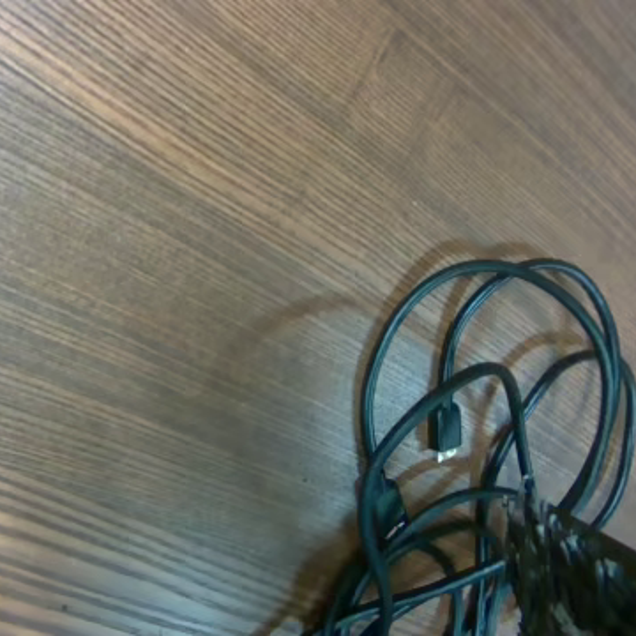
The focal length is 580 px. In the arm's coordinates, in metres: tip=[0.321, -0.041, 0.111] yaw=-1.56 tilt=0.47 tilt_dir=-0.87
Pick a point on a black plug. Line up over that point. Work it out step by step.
Black plug: pixel (444, 423)
Going straight down, the gripper lands at: (114, 358)
Offset right in the image: about 0.155 m
Offset up in the image: about -0.043 m
Image right, in the arm's axes = (cos(yaw), sin(yaw)) = (cos(-1.56), sin(-1.56)) = (0.011, -1.000)
Image up, in the arm's axes = (-sin(yaw), cos(yaw)) = (1.000, 0.011)
Move = offset right * image right + offset up * image up = 0.155 * (0.011, -1.000) + (-0.043) * (1.000, 0.011) = (-0.041, -0.155) m
Goal = tip + move = (0.321, -0.041) + (-0.041, -0.155) = (0.280, -0.196) m
Length of the move = sqrt((-0.041)^2 + (-0.155)^2) = 0.160 m
Already lined up (within 0.02 m)? 0.160 >= 0.02, so no
